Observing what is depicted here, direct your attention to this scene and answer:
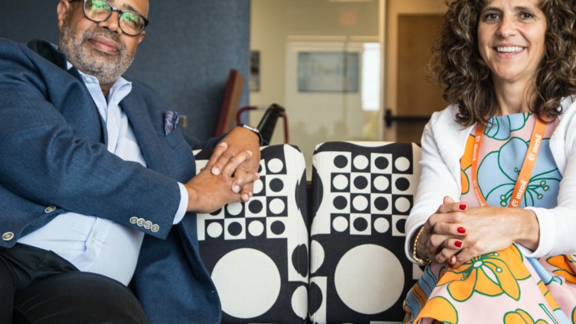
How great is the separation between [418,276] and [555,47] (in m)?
0.70

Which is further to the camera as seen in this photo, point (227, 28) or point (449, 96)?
point (227, 28)

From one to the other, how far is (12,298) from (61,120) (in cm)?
42

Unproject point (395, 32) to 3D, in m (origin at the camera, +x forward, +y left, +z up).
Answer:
(7.40, -1.22, 1.47)

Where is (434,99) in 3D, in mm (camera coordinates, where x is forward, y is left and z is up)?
(7401, -1667, 705)

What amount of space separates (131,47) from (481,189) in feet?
3.55

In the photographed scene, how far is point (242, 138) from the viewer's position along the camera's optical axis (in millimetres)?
1899

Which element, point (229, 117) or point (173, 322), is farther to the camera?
point (229, 117)

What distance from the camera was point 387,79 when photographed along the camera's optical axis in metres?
7.43

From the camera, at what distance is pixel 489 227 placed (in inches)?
50.1

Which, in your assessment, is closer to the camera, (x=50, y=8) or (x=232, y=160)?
(x=232, y=160)

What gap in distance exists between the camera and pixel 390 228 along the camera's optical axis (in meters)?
1.84

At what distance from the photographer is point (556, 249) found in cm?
131

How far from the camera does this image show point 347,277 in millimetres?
1823

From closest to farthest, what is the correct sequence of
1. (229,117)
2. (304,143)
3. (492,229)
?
(492,229) < (229,117) < (304,143)

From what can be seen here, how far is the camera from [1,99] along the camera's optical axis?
1.53m

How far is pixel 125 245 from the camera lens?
1.66 m

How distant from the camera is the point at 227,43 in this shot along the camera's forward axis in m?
4.60

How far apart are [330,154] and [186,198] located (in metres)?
0.48

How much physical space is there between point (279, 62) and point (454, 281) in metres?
6.25

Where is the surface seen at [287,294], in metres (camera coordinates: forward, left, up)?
(1.83, 0.00, -0.37)

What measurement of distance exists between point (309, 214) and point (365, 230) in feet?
0.60

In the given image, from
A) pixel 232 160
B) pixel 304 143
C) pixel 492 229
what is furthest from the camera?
pixel 304 143
